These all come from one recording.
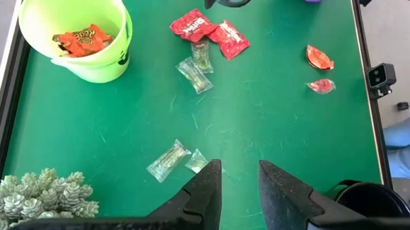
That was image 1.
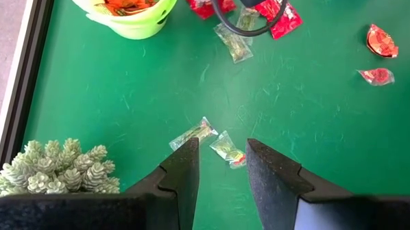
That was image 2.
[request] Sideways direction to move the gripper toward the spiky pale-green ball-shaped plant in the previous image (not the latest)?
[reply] Left
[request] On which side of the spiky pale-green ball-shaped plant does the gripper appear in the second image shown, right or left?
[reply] Right
